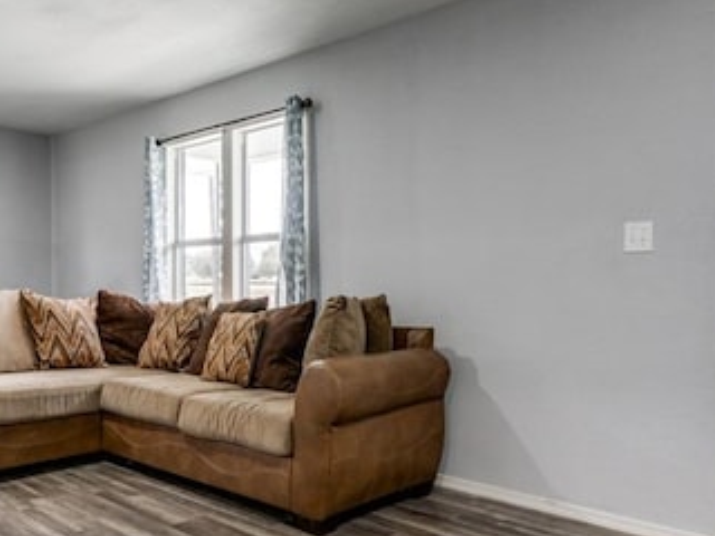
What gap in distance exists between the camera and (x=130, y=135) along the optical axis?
5822 mm

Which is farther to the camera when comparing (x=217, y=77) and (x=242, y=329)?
(x=217, y=77)

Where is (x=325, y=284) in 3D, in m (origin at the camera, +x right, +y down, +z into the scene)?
(-0.21, 0.11, 4.27)

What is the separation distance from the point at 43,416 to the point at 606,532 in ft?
9.37

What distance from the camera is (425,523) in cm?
304

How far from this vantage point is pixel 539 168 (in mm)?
3345

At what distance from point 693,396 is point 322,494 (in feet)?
5.03

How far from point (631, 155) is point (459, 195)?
864mm

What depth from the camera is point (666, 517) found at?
9.44ft

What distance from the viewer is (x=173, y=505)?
10.6 feet

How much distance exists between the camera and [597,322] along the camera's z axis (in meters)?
3.12

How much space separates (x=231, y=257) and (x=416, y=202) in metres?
1.75

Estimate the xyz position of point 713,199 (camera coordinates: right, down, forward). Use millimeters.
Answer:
(1381, -260, 2824)

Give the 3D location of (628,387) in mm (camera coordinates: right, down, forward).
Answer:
(1141, 511, 3011)

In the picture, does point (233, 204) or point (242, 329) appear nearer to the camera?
point (242, 329)

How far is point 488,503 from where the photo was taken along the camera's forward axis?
11.0 feet

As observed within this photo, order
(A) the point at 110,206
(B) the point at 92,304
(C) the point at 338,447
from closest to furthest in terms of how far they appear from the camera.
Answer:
(C) the point at 338,447 < (B) the point at 92,304 < (A) the point at 110,206

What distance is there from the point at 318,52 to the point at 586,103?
1.80 m

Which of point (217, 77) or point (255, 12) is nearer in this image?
point (255, 12)

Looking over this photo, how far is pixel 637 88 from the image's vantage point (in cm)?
306

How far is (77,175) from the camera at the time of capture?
6432mm

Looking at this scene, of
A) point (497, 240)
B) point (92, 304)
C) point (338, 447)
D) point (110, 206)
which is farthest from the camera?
point (110, 206)

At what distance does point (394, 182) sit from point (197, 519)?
2.03 meters
